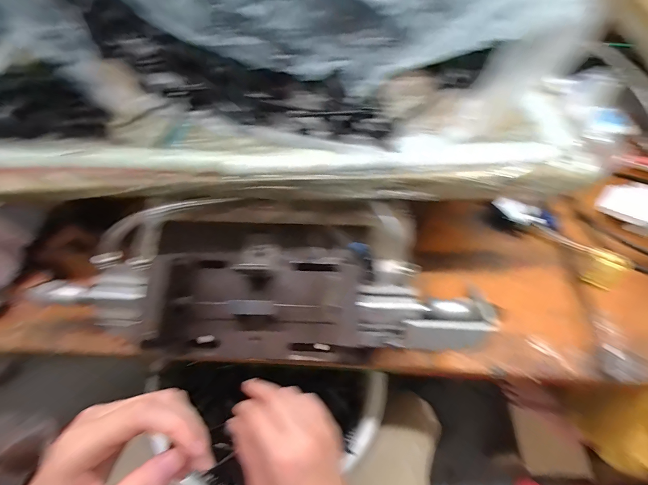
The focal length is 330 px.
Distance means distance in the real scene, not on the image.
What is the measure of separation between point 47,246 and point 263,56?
373 millimetres

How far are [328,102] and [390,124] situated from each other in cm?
8.0

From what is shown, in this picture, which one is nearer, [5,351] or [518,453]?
[5,351]

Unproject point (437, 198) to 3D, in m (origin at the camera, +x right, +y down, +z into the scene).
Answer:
(0.107, -0.042, 0.308)

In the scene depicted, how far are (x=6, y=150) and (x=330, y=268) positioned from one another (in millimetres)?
325

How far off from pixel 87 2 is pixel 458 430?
4.058ft

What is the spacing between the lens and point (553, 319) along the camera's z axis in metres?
0.376

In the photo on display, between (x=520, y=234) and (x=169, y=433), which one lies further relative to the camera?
(x=520, y=234)

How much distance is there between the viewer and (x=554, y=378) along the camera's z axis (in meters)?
0.344

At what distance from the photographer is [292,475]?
0.249 meters

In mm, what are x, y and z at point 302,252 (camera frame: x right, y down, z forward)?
(-24, 11, 363)

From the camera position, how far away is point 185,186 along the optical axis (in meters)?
0.305

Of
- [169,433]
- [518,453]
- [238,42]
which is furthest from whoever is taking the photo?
[518,453]

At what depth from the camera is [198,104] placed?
1.102ft

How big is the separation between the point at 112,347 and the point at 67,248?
154 mm

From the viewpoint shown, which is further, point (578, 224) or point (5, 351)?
point (578, 224)

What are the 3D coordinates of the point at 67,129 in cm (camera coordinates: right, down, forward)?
(-25.3, -11.1, 32.1)

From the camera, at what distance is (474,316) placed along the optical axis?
0.296 metres

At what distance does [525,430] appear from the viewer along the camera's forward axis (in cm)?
76.6

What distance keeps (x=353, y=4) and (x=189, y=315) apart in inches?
13.46

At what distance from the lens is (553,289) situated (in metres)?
0.384

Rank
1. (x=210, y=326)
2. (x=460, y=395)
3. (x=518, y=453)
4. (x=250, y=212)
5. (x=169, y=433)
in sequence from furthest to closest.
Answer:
1. (x=460, y=395)
2. (x=518, y=453)
3. (x=250, y=212)
4. (x=210, y=326)
5. (x=169, y=433)

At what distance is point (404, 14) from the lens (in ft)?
1.030
